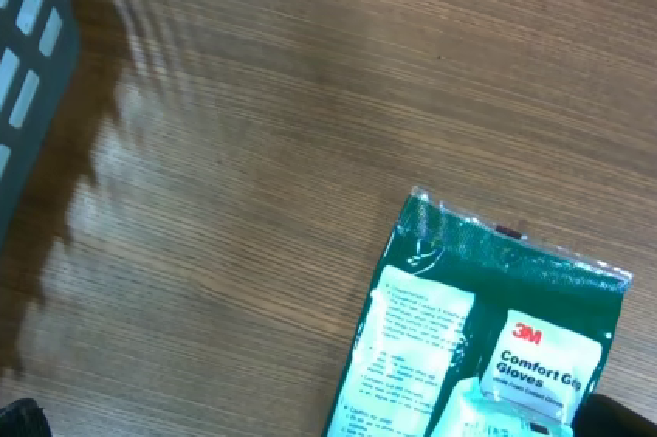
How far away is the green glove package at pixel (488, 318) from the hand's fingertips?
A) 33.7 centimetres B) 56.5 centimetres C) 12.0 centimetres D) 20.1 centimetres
D)

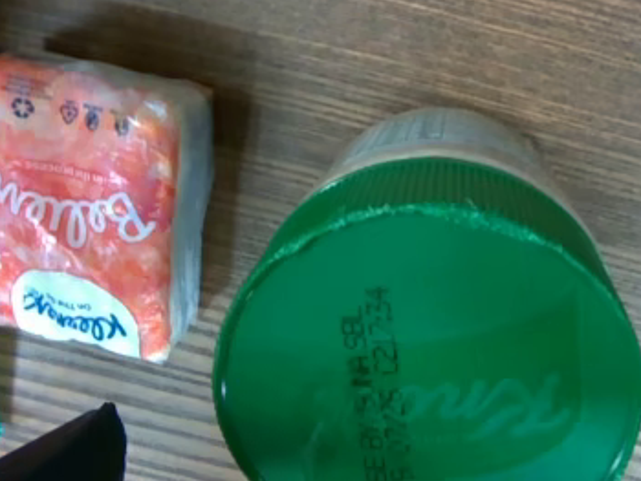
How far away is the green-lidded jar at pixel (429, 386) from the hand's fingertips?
1.3 centimetres

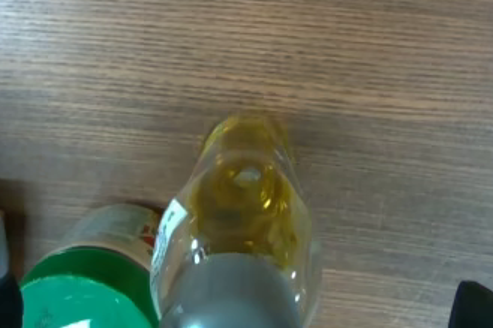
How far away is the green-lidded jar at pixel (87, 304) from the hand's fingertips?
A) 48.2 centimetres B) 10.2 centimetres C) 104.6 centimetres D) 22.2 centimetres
B)

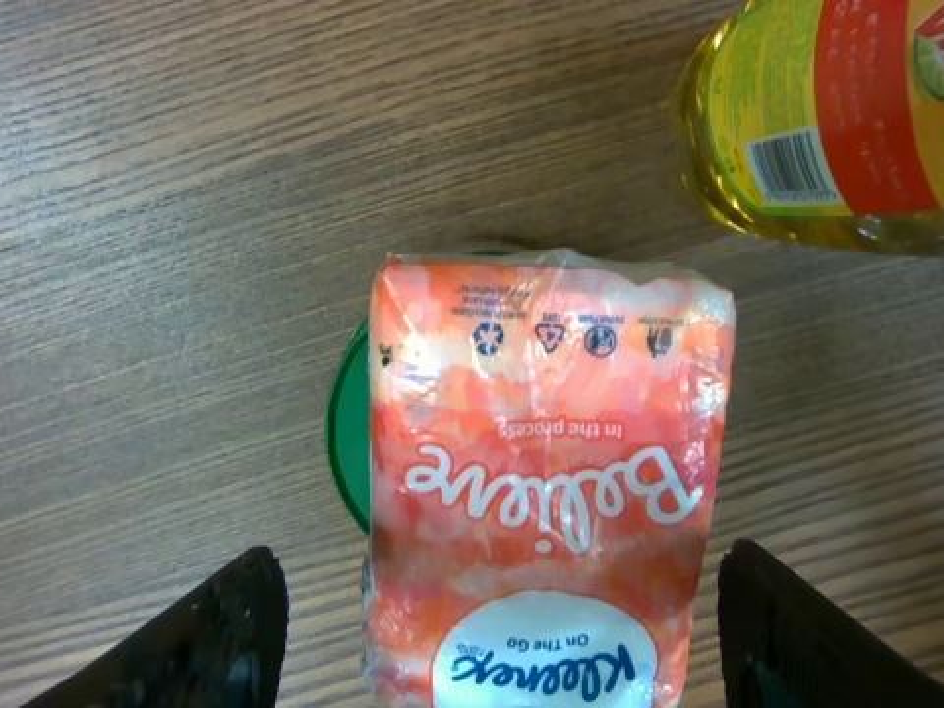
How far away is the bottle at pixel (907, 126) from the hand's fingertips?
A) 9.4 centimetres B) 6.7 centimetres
A)

